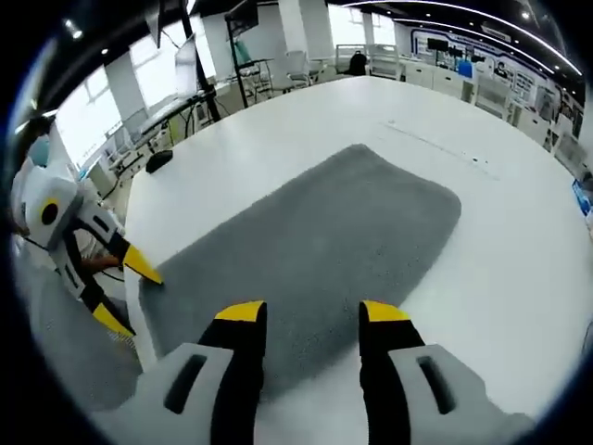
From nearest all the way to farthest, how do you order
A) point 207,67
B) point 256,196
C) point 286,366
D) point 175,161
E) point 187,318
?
point 286,366 < point 187,318 < point 256,196 < point 175,161 < point 207,67

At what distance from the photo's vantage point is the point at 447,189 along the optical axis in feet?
0.73

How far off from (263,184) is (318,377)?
254 millimetres

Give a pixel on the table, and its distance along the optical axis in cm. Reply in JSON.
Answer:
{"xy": [278, 130], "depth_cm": 41.5}

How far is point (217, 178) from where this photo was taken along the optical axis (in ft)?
1.05

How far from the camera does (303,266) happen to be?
0.597ft

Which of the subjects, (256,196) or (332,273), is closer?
(332,273)

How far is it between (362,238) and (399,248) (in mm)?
40

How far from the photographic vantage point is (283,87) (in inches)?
97.37

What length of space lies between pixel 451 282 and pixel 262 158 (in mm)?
339

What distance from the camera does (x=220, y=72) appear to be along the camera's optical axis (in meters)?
3.15

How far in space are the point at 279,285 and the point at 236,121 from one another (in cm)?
53.4

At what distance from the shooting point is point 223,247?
0.21 m

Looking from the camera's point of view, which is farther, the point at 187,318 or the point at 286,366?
the point at 187,318

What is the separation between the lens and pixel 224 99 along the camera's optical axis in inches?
74.12

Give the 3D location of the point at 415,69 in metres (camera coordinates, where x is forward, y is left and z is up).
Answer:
(1.691, -1.427, 1.921)

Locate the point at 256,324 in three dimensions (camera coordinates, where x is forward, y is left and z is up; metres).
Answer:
(0.078, 0.022, -0.049)

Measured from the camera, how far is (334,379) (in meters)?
0.11
